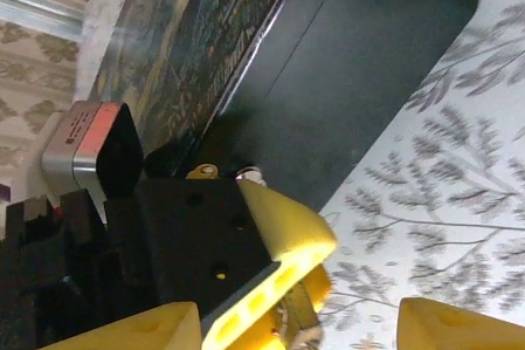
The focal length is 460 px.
- I wonder which is closer to the gripper fingertips, the box at pixel [384, 21] or the padlock at pixel [299, 328]. Reply in plain English.
- That's the padlock.
